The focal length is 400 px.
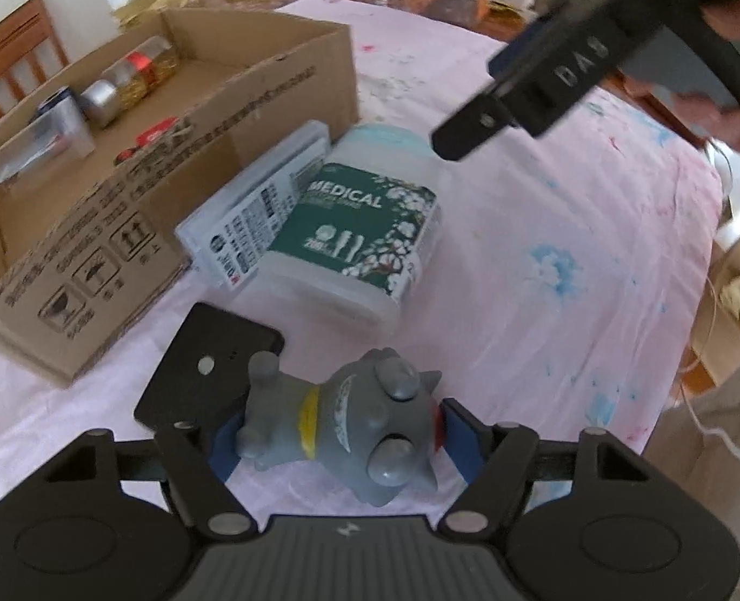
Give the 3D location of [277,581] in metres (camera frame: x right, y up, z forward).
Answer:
(-0.012, -0.039, 0.045)

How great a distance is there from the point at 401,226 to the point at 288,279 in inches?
1.99

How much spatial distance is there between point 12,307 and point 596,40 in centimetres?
23.8

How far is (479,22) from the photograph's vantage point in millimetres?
368

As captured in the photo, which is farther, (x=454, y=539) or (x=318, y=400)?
(x=318, y=400)

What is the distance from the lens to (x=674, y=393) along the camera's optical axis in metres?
0.16

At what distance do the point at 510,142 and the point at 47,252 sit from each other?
27.6cm

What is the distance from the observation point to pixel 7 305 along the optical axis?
116mm

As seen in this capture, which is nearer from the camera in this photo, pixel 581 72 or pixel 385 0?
pixel 581 72

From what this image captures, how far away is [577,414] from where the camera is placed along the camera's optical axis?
16.1 cm

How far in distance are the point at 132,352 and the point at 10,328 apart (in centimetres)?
6.9

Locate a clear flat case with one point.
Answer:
(250,212)

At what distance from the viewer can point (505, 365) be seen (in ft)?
0.57

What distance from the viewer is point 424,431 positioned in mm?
124

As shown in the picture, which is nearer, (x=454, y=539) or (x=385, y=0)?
(x=454, y=539)

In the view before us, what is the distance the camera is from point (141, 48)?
26.5 cm

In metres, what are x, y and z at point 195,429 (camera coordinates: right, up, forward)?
(-0.048, -0.036, 0.100)

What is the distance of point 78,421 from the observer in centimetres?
16.1
